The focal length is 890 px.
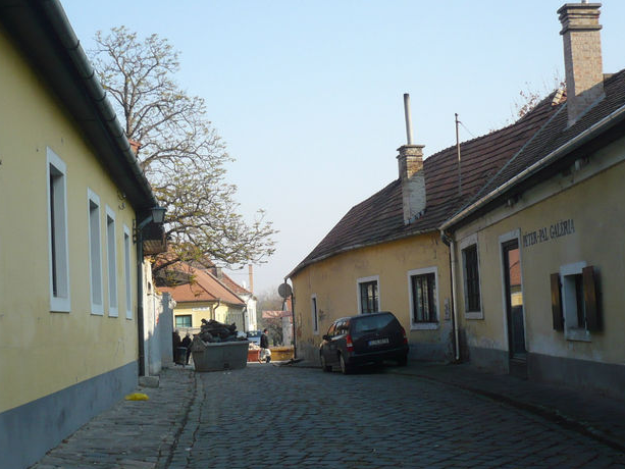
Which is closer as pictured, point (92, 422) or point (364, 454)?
point (364, 454)

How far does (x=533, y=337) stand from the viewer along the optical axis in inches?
641

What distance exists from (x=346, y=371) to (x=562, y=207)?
10.9 m

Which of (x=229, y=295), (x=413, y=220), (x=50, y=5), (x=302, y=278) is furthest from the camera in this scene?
(x=229, y=295)

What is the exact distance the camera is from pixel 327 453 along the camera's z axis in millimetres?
9391

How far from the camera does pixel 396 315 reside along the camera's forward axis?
1114 inches

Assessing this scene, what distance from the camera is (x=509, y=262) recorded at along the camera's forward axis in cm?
1850

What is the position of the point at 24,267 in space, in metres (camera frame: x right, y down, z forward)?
(-2.81, 0.32, 8.55)

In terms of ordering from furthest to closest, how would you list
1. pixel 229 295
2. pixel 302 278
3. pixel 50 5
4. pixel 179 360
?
1. pixel 229 295
2. pixel 302 278
3. pixel 179 360
4. pixel 50 5

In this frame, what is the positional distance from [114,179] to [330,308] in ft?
62.3

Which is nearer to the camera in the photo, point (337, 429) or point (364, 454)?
point (364, 454)

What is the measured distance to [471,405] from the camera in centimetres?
1356

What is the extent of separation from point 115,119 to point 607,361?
7.48 metres

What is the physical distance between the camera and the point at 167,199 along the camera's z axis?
36.5 m

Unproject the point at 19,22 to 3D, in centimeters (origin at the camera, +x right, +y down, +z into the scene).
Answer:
(-275, -199, 823)

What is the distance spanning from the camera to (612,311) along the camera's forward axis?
12.1 meters

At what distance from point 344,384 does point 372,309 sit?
11252mm

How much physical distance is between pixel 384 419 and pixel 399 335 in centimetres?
1162

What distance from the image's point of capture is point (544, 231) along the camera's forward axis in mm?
15076

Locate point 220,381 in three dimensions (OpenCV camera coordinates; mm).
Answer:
(-2362, 3791, 22722)

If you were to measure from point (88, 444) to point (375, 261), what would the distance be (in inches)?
796

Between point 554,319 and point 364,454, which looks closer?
point 364,454

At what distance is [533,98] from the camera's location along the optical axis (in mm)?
43446
